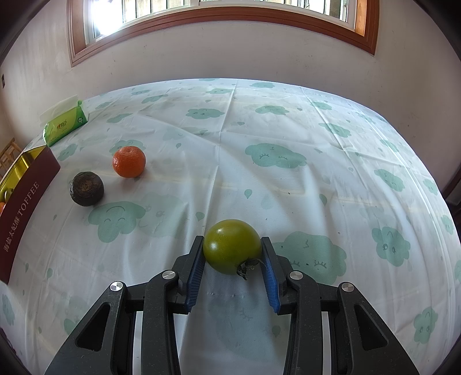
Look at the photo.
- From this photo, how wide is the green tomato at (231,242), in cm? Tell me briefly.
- Probably around 3.5 centimeters.
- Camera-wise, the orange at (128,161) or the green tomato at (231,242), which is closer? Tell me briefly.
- The green tomato, it seems.
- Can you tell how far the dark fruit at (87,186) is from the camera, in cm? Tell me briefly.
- Estimated at 13.9 centimeters.
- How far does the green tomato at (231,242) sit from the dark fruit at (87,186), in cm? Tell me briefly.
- Somewhere around 15.9 centimeters.
